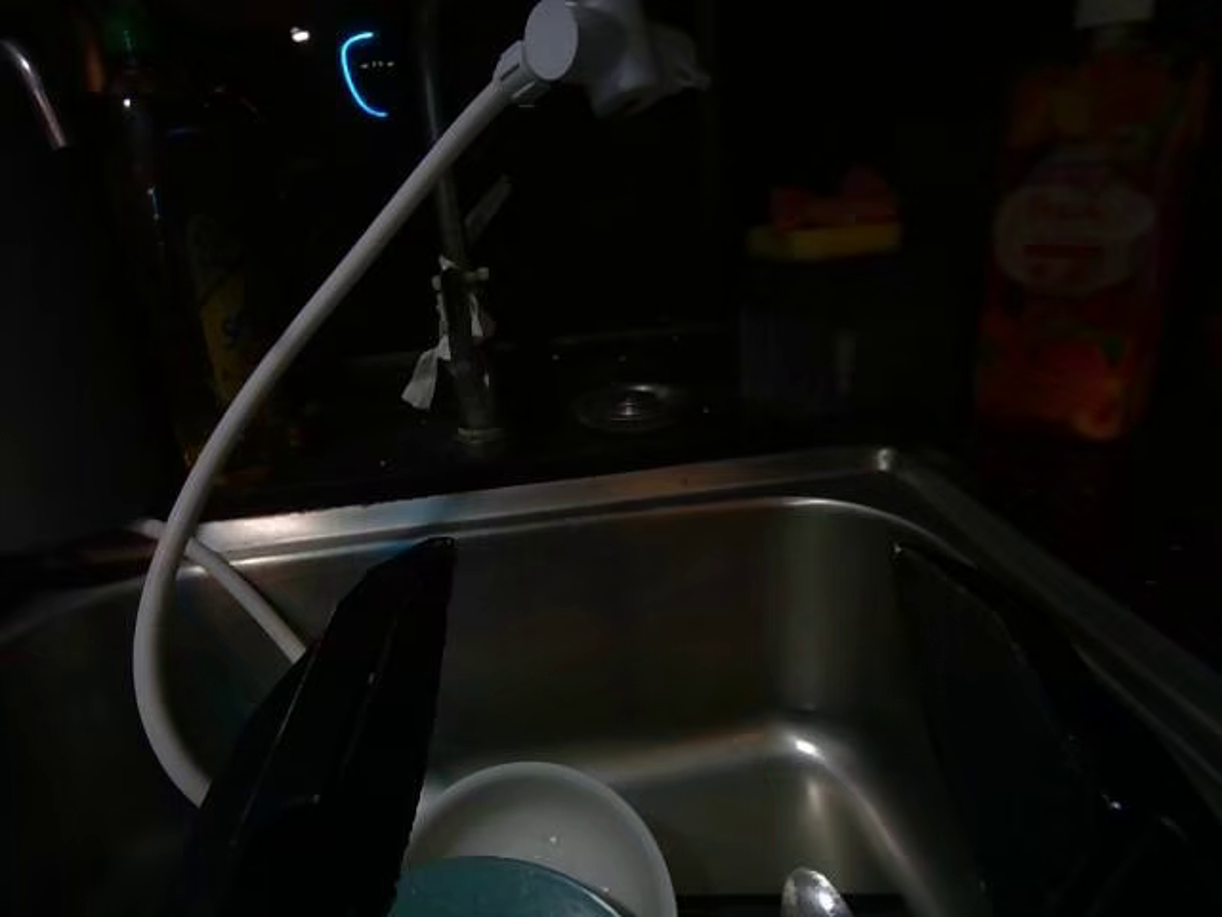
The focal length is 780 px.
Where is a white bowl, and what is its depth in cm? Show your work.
Pixel: (548, 816)
Opposite edges: (434, 803), (661, 855)
Size in pixels = √((661 - 434)² + (855 - 803)²) = 233 px
Real size ≈ 12.0 cm
Distance from the camera = focal length × real size / size in pixels = 780 × 12.0 / 233 = 40.2 cm
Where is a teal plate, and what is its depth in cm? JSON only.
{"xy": [464, 887], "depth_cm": 37.7}
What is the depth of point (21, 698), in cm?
39.0
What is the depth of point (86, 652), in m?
0.417
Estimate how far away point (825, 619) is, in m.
0.471
